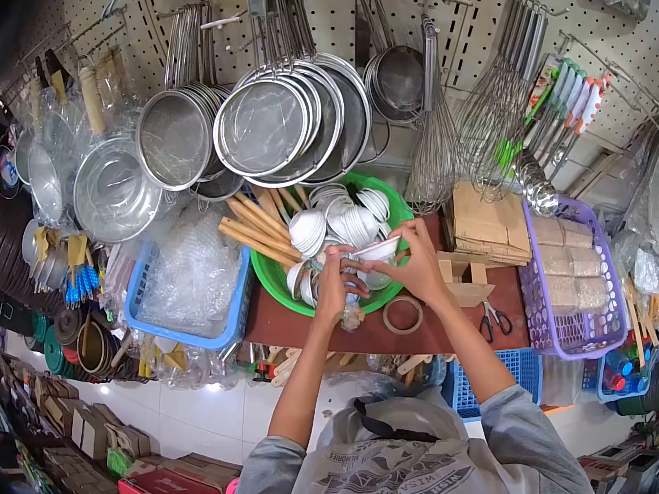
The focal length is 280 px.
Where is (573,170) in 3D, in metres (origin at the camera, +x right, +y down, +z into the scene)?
(0.684, -0.227, 0.532)

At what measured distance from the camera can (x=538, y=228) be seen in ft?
1.838

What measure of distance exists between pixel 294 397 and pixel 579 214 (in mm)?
910

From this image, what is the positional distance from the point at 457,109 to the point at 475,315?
47.1 cm

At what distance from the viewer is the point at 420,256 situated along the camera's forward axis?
40.6cm

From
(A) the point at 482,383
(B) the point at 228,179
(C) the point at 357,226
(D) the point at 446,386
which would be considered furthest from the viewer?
(D) the point at 446,386

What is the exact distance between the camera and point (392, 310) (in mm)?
618

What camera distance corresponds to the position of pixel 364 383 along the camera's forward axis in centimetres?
91.8

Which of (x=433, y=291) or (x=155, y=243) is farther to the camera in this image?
(x=155, y=243)

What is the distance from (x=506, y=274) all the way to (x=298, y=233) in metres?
0.544

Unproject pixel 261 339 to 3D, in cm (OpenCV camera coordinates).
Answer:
(-16.7, 21.9, 62.5)

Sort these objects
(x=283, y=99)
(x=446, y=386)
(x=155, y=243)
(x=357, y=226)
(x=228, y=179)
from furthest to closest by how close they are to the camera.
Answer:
(x=446, y=386) > (x=155, y=243) > (x=357, y=226) > (x=228, y=179) > (x=283, y=99)

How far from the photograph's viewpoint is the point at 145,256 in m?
0.577

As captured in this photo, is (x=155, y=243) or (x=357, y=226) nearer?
(x=357, y=226)

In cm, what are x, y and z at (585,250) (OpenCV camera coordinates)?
(71.1, 0.5, 52.4)

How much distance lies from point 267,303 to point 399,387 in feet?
1.853

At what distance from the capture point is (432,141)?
480 millimetres

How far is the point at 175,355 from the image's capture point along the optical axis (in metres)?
0.857

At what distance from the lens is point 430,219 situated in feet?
2.319

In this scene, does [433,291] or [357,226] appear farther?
[357,226]

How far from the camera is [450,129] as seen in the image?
1.444ft

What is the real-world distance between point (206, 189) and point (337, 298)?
12.64 inches

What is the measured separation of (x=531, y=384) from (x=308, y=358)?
1027 mm
